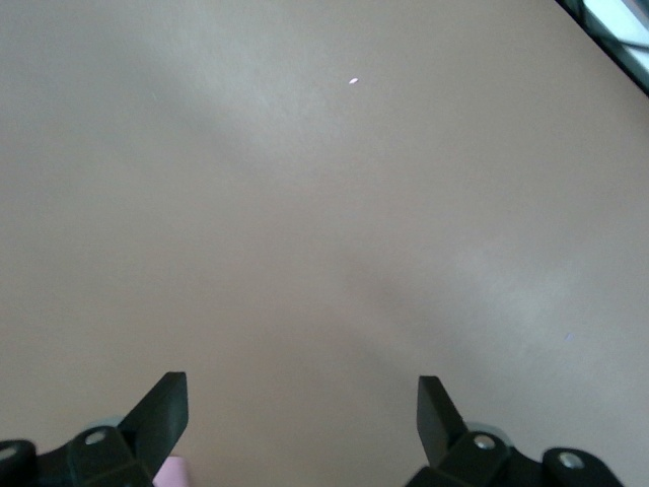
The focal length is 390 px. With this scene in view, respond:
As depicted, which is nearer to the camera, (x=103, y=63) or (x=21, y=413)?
(x=103, y=63)

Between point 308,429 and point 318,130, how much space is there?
34.0 cm

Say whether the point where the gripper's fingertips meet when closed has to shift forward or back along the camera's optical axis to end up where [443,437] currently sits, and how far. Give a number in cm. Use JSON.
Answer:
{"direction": "back", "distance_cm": 4.7}

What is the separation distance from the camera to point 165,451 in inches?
5.20

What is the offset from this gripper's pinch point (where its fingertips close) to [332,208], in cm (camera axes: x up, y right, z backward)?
(10.4, 1.5, -25.4)

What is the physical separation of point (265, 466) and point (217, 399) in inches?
4.01

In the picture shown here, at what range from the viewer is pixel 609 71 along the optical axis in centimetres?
38.2

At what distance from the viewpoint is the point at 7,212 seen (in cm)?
43.8

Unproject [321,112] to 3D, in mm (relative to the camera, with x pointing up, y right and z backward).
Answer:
(139, -6, -403)

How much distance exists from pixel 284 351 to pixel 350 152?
0.232m

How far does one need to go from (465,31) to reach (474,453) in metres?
0.400

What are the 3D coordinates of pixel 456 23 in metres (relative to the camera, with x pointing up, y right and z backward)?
(0.220, 0.127, -0.383)

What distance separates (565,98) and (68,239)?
21.64 inches

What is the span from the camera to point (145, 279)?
17.40 inches

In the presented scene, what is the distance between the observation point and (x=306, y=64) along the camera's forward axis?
396mm

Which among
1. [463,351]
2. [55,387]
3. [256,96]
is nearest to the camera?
[256,96]

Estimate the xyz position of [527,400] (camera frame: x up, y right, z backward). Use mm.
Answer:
(-173, 227, -442)

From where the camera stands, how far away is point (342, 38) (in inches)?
15.37

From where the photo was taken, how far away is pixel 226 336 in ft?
1.470

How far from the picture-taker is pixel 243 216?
42.5 centimetres

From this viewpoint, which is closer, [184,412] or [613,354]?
[184,412]

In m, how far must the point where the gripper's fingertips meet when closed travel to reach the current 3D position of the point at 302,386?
0.305

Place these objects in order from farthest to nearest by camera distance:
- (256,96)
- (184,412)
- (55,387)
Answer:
(55,387)
(256,96)
(184,412)

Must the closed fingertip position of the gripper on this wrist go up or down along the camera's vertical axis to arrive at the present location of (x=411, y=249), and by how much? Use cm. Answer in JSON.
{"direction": "up", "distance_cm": 6.1}

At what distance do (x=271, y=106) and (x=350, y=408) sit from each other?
0.346 meters

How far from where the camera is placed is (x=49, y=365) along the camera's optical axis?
1.528 ft

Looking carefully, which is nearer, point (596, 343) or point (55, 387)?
point (596, 343)
